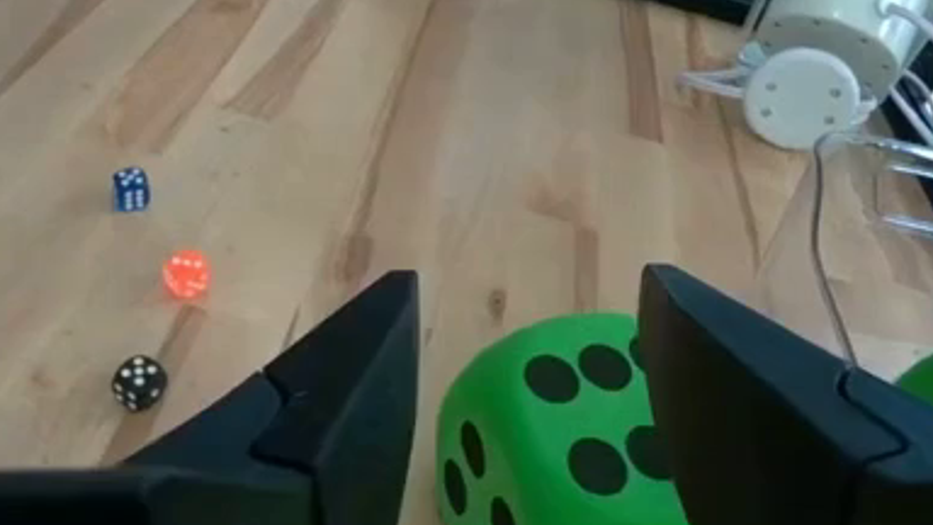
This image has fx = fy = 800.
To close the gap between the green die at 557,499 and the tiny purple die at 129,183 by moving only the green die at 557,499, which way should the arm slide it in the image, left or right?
left

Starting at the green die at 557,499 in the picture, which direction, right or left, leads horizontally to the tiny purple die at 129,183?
left

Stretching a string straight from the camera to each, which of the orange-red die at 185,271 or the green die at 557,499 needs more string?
the orange-red die

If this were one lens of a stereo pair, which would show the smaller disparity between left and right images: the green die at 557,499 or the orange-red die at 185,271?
the orange-red die

